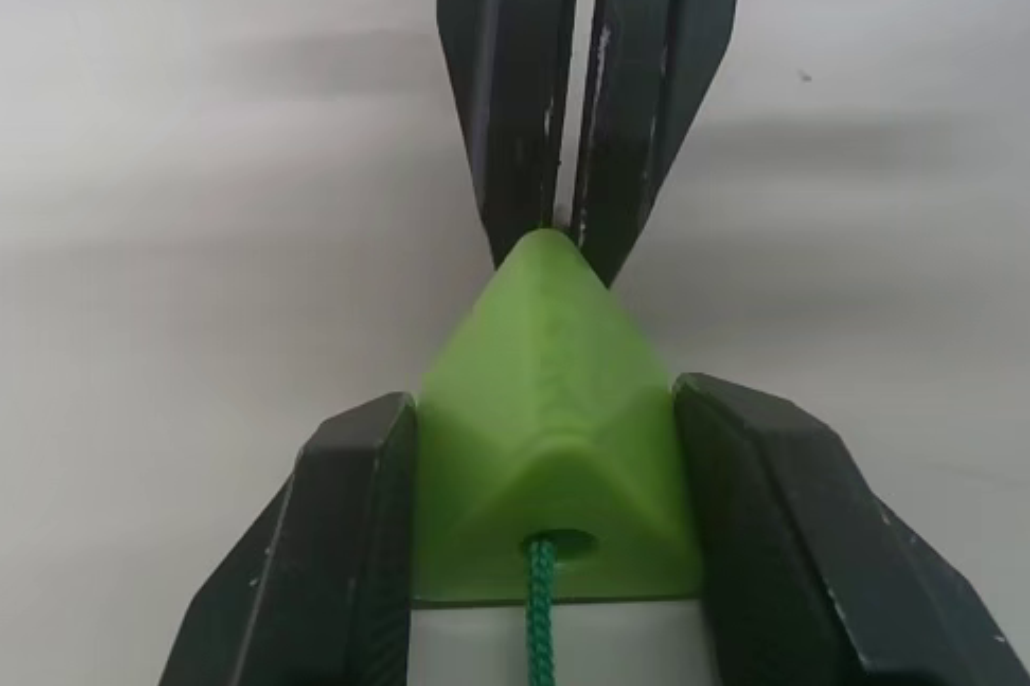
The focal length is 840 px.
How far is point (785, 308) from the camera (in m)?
0.116
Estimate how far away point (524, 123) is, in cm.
9.8
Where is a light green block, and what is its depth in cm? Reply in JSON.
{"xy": [549, 420], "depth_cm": 7.8}
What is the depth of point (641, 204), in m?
0.100
